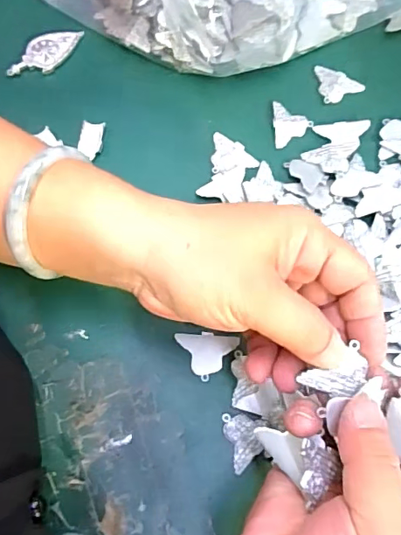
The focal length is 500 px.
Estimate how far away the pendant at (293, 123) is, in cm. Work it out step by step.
Edges: (277, 101), (278, 149)
True size ≈ 3.3 cm
Size in pixels = sqrt((278 - 277)^2 + (149 - 101)^2) = 48 px
Distance from the camera = focal length * true size / size in pixels = 500 * 3.3 / 48 = 34.4 cm
